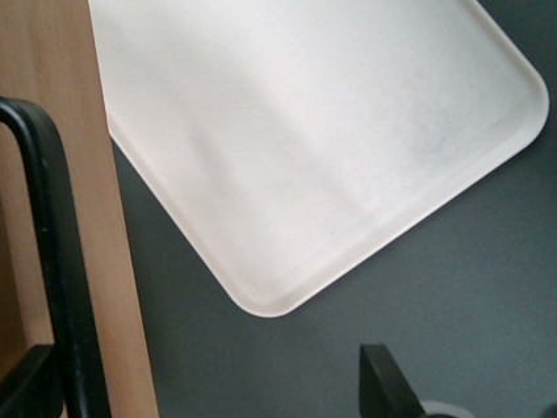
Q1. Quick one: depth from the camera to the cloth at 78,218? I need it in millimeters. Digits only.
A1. Not in this picture.

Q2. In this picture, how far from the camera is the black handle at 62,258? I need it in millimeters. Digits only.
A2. 134

